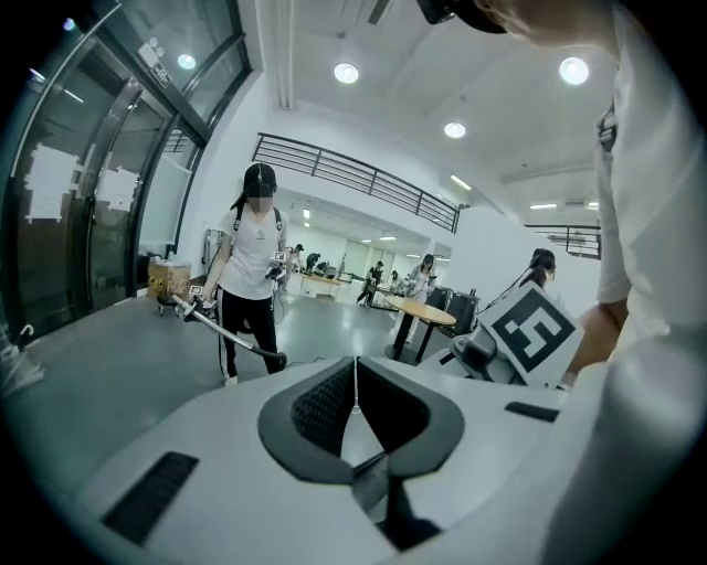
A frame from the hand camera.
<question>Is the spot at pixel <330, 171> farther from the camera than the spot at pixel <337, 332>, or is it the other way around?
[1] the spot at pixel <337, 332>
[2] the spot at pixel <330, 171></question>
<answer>[2]</answer>
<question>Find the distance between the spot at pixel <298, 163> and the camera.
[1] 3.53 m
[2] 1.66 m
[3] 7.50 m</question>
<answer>[1]</answer>
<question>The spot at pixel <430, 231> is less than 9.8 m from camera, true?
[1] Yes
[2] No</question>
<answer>[1]</answer>
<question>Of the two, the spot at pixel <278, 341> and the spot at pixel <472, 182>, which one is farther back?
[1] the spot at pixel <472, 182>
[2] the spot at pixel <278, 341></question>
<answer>[1]</answer>
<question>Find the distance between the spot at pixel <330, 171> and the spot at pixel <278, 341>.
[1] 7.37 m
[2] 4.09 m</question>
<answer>[2]</answer>
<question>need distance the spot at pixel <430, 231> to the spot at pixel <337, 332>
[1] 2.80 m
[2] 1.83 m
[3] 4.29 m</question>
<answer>[3]</answer>
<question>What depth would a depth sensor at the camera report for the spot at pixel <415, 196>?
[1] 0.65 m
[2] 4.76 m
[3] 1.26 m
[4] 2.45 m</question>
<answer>[2]</answer>
